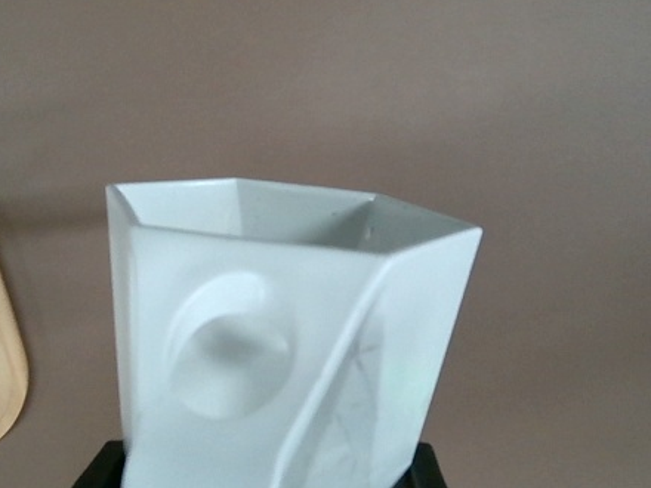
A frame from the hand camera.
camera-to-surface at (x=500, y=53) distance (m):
0.52
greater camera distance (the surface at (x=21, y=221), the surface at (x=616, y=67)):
surface at (x=616, y=67)
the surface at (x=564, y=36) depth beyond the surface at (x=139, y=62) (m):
0.11
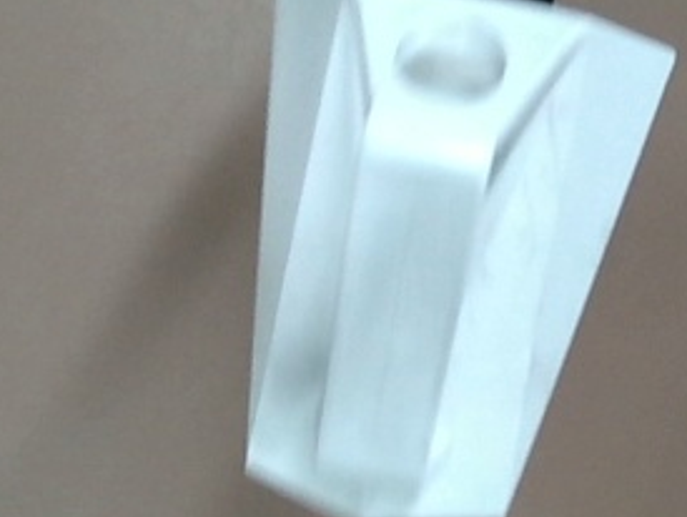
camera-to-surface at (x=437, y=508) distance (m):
0.26
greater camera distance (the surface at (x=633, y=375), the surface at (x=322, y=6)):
surface at (x=633, y=375)
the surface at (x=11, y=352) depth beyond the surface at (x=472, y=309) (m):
0.33
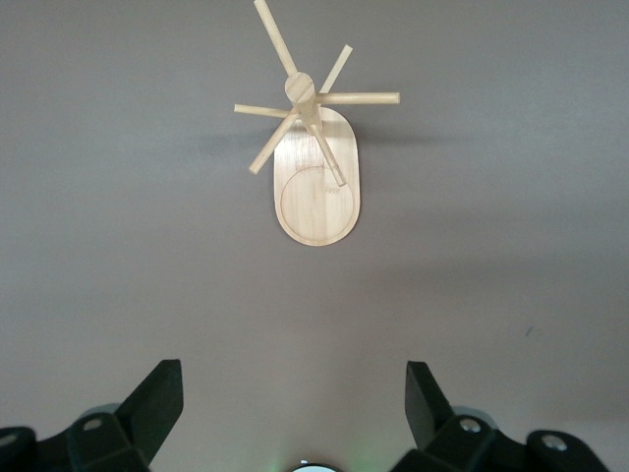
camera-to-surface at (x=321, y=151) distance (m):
0.60
